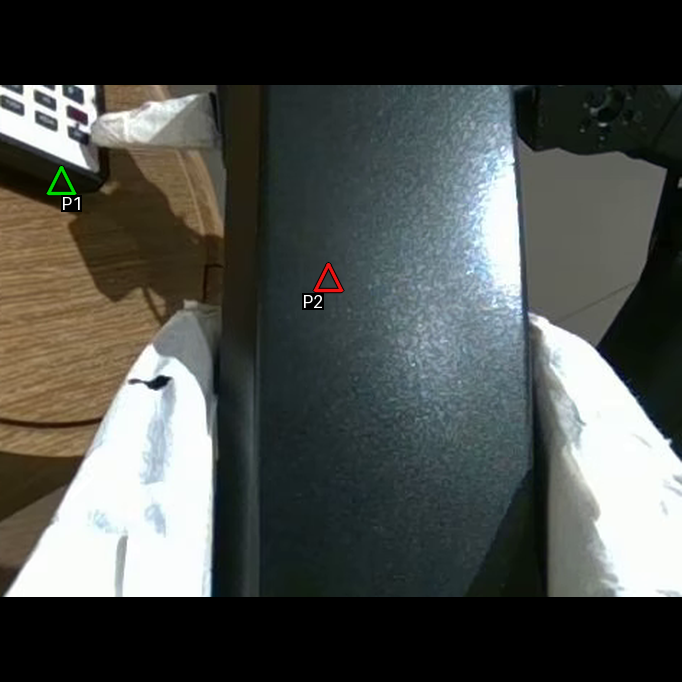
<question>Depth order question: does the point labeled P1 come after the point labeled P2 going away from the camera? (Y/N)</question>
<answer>Y</answer>
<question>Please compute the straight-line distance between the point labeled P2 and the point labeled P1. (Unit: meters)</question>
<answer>0.446 m</answer>
